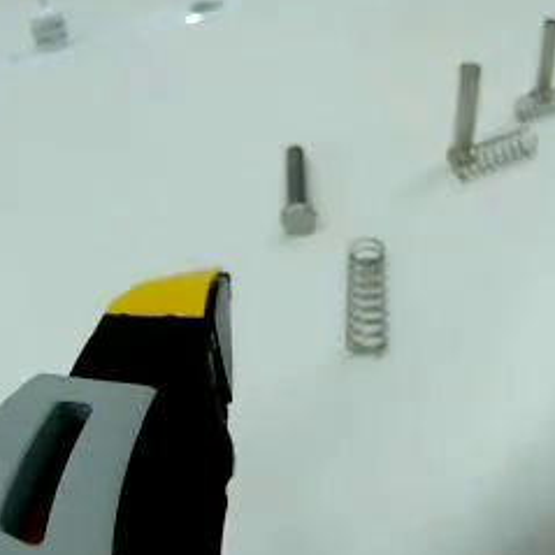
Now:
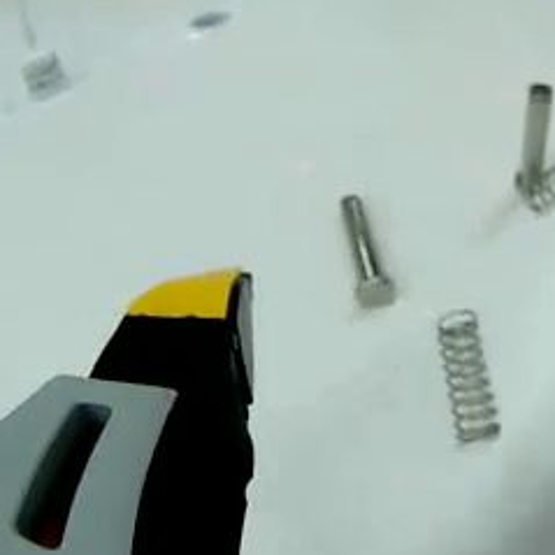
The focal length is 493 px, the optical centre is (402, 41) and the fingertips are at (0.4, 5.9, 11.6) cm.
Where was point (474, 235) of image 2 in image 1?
[403, 191]
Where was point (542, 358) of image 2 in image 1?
[441, 296]
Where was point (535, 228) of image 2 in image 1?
[460, 193]
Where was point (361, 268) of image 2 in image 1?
[292, 200]
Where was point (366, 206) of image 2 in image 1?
[307, 156]
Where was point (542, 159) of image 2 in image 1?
[471, 134]
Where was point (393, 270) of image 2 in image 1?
[319, 205]
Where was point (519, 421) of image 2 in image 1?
[411, 345]
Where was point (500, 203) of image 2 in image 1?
[433, 169]
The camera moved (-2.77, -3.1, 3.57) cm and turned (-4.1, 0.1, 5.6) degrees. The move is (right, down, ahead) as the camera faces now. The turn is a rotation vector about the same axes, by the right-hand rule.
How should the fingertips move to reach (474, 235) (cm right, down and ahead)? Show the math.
In image 1: (403, 191)
Lens distortion: too large to triangulate
Estimated depth ≈ 21.3 cm
Right of the camera ≈ 3.3 cm
Down from the camera ≈ 8.9 cm
Offset = (right, down, depth) − fingertips = (3.3, 8.9, 21.3) − (0.4, 5.9, 11.6) = (2.9, 3.0, 9.7) cm
Between the fingers? no
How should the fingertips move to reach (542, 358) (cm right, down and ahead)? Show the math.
In image 1: (441, 296)
Lens distortion: too large to triangulate
Estimated depth ≈ 15.3 cm
Right of the camera ≈ 5.3 cm
Down from the camera ≈ 12.0 cm
Offset = (right, down, depth) − fingertips = (5.3, 12.0, 15.3) − (0.4, 5.9, 11.6) = (4.9, 6.1, 3.7) cm
Between the fingers? no
